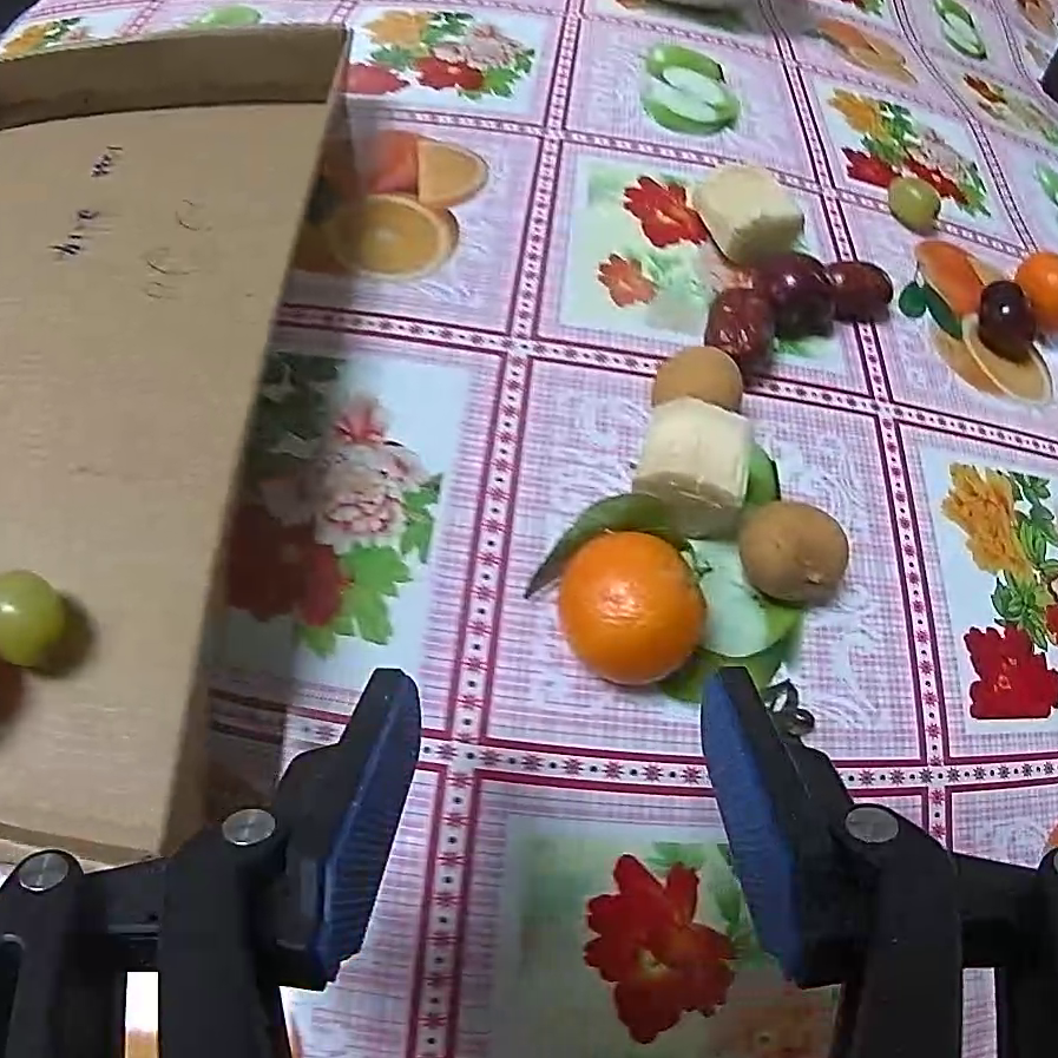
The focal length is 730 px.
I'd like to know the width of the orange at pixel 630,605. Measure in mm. Approx. 31 mm.
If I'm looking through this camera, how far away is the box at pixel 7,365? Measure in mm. Approx. 181 mm.
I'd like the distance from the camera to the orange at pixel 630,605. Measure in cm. Approx. 15.0 cm.
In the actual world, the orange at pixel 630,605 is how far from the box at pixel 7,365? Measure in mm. Approx. 205 mm.
